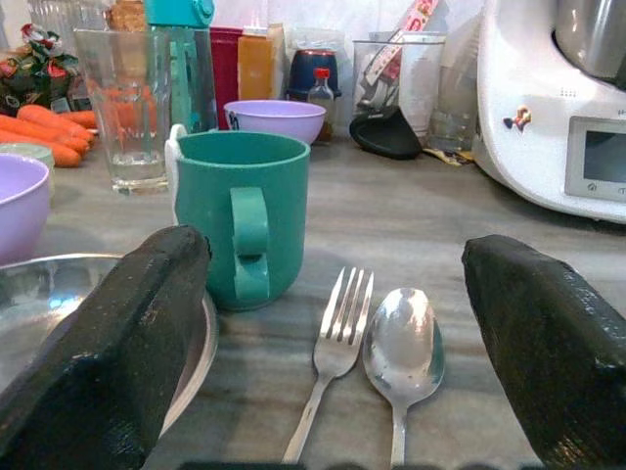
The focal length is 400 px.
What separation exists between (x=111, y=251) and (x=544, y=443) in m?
0.292

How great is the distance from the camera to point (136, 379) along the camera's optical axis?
64 millimetres

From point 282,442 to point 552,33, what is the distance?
48.9cm

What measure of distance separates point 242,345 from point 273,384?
0.104ft

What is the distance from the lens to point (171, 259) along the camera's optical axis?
77mm

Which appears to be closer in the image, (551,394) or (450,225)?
(551,394)

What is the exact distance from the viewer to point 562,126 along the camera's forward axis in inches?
15.28

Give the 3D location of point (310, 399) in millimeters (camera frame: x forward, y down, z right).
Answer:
(180, 76, -1)

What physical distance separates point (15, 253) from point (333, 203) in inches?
10.41

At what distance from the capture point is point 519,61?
42.0 cm

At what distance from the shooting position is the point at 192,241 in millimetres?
89

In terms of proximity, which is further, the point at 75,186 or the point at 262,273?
the point at 75,186

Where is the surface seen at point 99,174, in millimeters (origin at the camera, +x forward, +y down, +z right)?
(449, -64, -241)

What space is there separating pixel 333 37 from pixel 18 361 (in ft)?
1.987

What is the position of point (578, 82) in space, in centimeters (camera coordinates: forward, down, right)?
(39.9, -15.0, 26.9)

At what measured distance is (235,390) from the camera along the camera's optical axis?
0.184m

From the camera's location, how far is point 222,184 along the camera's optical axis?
0.190 m

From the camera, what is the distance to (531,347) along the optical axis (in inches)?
2.87

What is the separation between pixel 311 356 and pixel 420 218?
21.8cm

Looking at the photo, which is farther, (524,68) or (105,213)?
(524,68)

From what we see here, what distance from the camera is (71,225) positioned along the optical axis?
32.8 cm

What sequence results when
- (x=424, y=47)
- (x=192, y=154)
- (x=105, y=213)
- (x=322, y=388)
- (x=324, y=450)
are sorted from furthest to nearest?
(x=424, y=47) → (x=105, y=213) → (x=192, y=154) → (x=322, y=388) → (x=324, y=450)

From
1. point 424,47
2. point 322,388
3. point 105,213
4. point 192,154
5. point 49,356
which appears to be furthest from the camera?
point 424,47
